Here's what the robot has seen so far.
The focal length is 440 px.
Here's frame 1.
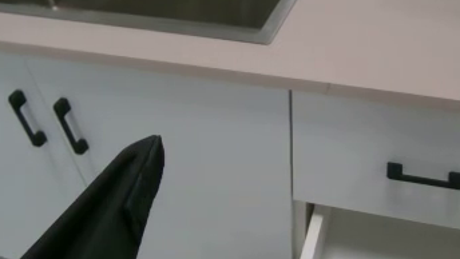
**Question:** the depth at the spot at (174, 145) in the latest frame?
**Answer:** 0.679 m

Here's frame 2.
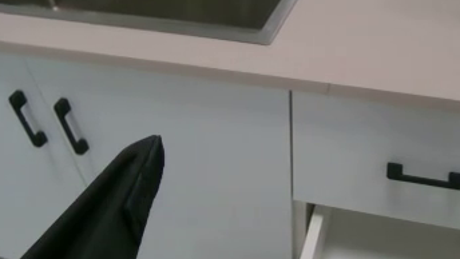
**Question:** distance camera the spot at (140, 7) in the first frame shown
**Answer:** 1.064 m

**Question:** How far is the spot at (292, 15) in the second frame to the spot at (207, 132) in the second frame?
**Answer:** 0.213 m

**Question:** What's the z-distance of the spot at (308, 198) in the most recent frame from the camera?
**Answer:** 0.656 m

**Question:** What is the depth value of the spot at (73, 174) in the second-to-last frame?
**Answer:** 0.813 m

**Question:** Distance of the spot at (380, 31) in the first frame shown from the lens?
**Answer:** 0.591 m

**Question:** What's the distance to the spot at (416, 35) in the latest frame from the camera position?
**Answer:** 0.579 m

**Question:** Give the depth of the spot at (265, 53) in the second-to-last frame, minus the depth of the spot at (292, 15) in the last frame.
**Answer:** -0.088 m

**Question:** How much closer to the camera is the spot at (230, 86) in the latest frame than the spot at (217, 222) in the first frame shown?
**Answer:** 0.192 m

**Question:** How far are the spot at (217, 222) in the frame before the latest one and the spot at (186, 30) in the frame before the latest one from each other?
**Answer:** 0.330 m

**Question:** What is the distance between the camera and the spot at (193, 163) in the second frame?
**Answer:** 0.690 m

